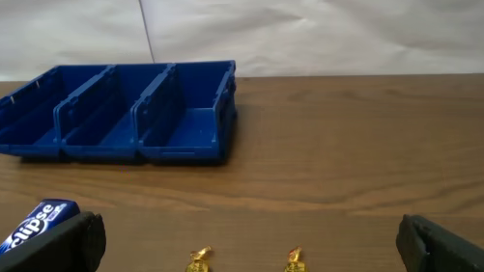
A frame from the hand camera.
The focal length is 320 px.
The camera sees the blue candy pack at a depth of 0.304 metres.
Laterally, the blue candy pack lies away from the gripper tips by 0.196 metres to the left.
